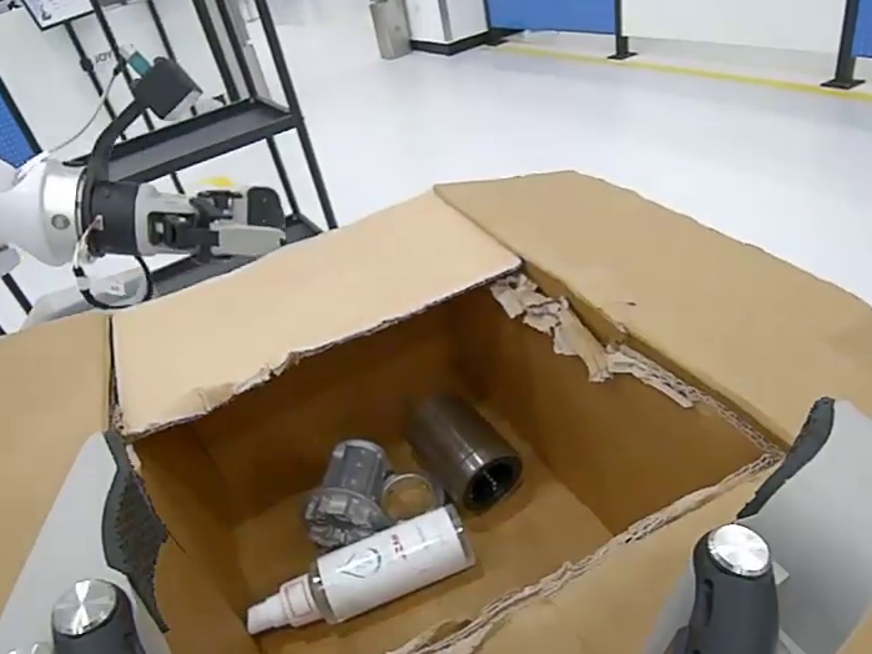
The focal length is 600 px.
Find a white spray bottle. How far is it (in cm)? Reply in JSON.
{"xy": [378, 569], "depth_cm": 33.9}
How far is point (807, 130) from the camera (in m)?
2.332
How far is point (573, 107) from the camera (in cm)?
299.9
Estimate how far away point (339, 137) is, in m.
3.212
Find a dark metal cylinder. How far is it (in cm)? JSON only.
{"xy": [464, 462], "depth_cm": 37.4}
